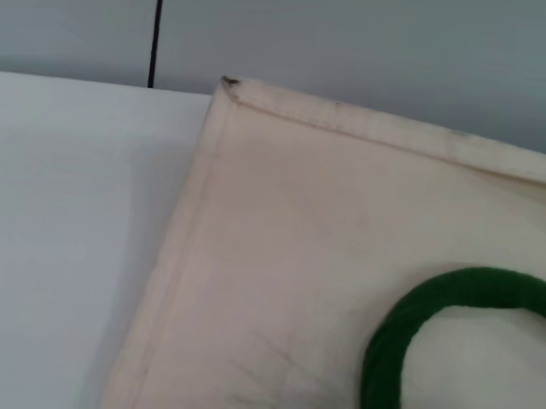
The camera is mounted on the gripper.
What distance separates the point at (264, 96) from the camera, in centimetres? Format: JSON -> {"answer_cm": 23.5}
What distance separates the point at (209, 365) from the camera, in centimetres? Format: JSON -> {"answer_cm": 21.0}
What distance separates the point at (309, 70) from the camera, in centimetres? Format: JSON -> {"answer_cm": 26.9}
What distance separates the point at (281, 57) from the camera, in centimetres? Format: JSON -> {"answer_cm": 26.6}
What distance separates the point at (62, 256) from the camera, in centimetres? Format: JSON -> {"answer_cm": 22.6}
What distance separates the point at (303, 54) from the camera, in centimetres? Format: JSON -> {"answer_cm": 26.6}
